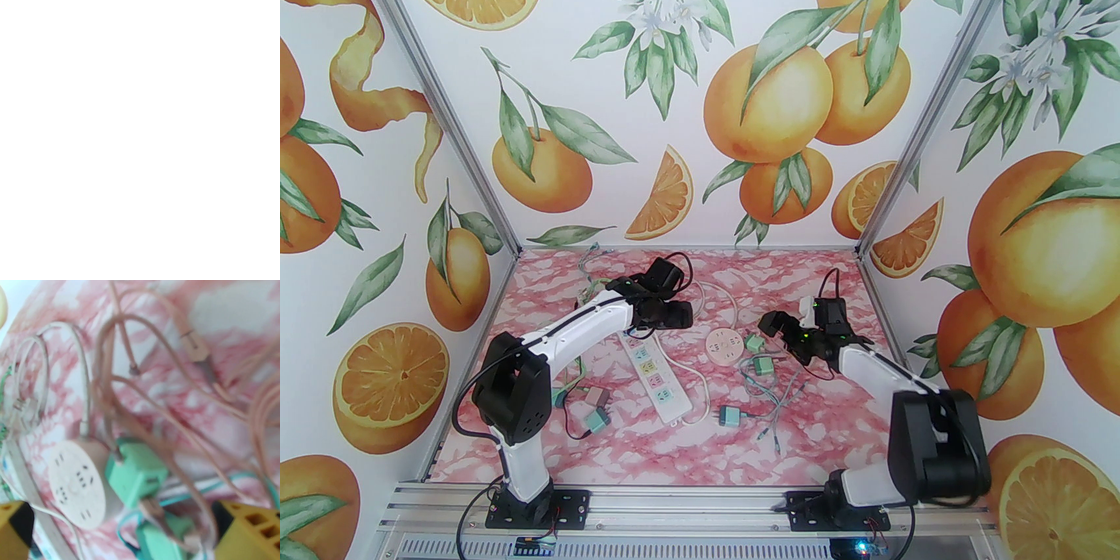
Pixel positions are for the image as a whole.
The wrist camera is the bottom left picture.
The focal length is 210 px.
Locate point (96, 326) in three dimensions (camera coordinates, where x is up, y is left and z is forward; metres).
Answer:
(0.102, 0.045, 0.201)

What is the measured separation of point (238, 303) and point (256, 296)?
0.017 m

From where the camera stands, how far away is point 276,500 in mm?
108

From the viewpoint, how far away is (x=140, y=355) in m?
0.171

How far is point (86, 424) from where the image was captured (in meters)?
0.197

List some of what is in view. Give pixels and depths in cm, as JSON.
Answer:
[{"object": "round pale-pink plastic socket", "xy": [77, 484], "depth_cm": 19.0}, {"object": "green block-shaped plastic plug", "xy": [134, 478], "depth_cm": 13.6}, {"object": "pink marbled tabletop", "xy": [228, 310], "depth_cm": 12.1}]

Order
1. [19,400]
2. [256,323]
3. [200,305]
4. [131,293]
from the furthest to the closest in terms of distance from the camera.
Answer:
[19,400]
[131,293]
[200,305]
[256,323]

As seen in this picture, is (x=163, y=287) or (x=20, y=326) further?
(x=20, y=326)

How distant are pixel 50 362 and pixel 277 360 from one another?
270 millimetres

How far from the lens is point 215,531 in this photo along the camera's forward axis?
0.280 feet

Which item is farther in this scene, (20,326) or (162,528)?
(20,326)

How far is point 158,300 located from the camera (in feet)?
0.507

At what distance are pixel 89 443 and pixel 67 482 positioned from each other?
53 millimetres

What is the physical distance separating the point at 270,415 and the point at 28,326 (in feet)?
1.301

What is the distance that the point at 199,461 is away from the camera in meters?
0.146

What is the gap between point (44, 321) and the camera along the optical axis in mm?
272

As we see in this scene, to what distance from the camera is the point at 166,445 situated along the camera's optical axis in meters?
0.162

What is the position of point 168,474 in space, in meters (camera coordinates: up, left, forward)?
(-0.045, -0.024, 0.162)
